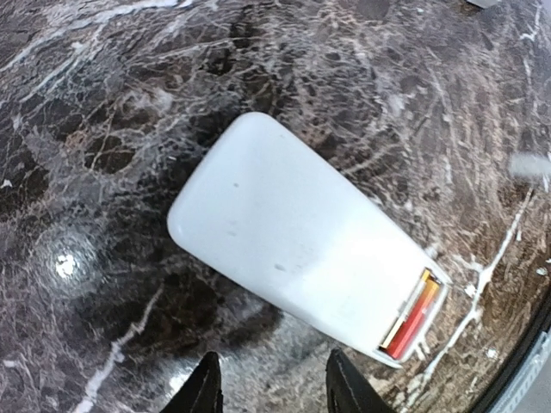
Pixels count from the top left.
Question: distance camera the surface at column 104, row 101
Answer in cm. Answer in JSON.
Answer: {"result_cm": 9.7}

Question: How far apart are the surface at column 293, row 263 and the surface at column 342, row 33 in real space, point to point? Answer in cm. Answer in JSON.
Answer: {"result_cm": 11.0}

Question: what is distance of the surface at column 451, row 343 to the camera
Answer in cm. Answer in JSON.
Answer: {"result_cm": 15.3}

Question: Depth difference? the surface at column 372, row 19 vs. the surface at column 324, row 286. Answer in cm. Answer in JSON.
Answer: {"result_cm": 2.5}

